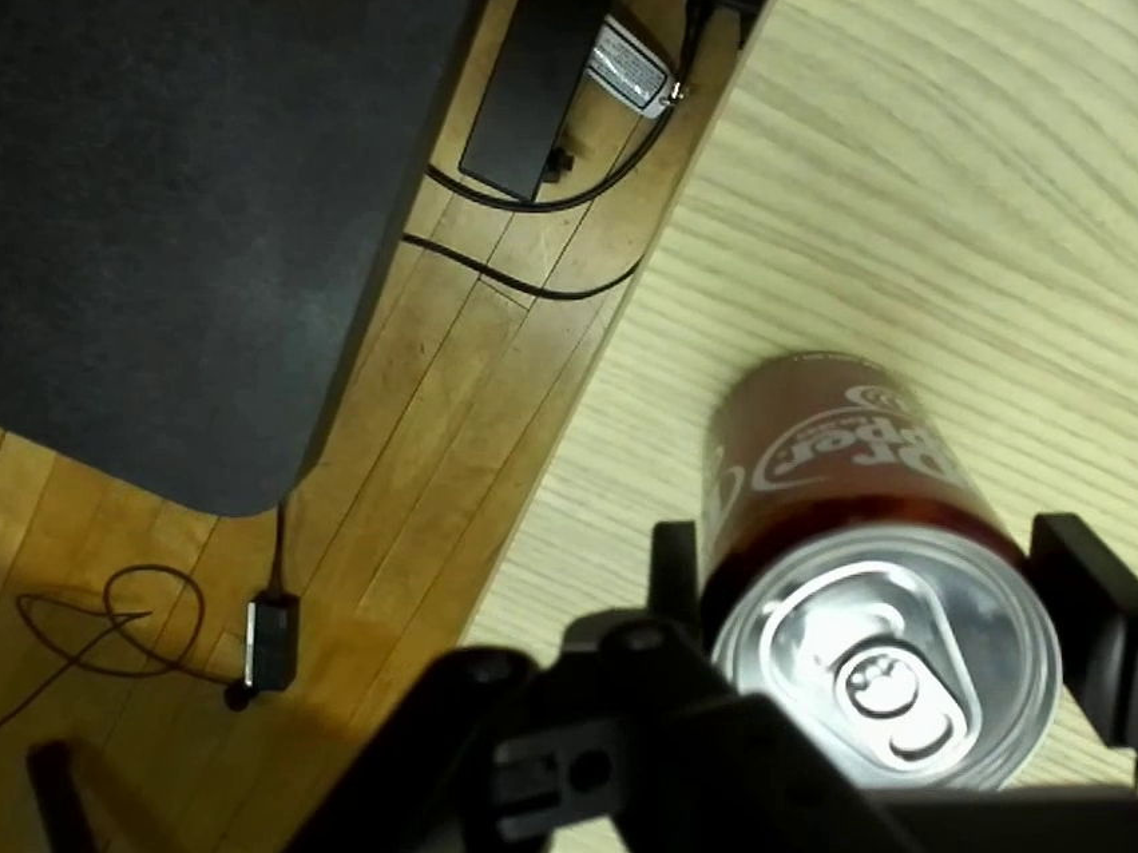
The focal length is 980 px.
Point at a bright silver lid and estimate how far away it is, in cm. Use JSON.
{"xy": [889, 630], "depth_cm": 14.9}
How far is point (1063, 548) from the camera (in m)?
0.155
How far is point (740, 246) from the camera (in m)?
0.229
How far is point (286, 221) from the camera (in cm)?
21.1
